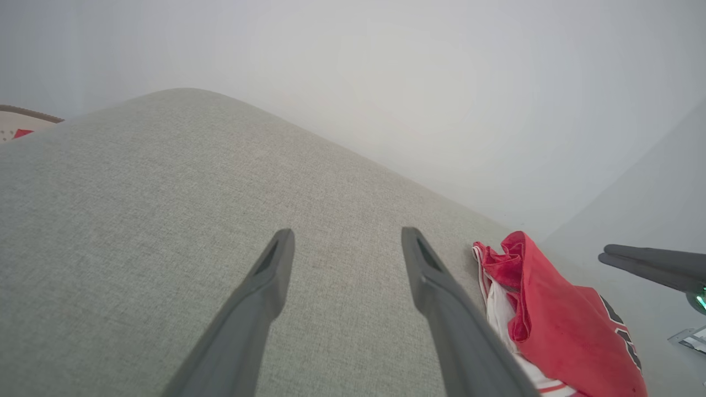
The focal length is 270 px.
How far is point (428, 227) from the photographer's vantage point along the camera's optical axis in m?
0.336

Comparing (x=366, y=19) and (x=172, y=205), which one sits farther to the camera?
(x=366, y=19)

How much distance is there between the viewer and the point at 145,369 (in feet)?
0.503

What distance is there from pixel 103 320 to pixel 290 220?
150mm

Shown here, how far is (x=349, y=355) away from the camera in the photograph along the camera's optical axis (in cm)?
19.7

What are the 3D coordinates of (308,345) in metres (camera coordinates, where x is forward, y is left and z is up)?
(0.192, 0.031, -0.112)

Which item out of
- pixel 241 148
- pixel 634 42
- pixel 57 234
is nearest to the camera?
pixel 57 234

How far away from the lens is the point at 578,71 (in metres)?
0.544

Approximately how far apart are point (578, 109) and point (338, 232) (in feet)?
2.124

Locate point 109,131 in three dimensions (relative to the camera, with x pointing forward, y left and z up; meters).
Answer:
(0.281, 0.261, 0.062)

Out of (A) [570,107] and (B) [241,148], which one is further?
(A) [570,107]

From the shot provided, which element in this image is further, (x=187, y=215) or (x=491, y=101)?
(x=491, y=101)

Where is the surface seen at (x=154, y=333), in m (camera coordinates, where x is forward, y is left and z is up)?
(0.166, 0.126, -0.092)

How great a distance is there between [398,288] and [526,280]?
0.128m

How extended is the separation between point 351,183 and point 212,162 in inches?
6.43

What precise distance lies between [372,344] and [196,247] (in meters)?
0.158

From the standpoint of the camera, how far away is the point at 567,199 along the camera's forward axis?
0.724m

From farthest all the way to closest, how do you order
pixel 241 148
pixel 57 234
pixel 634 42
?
1. pixel 634 42
2. pixel 241 148
3. pixel 57 234

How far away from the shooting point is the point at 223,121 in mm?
366

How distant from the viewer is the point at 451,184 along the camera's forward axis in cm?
72.5

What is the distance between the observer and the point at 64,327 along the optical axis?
149mm

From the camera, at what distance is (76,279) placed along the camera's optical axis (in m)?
0.167

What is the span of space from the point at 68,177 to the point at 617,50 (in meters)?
0.871
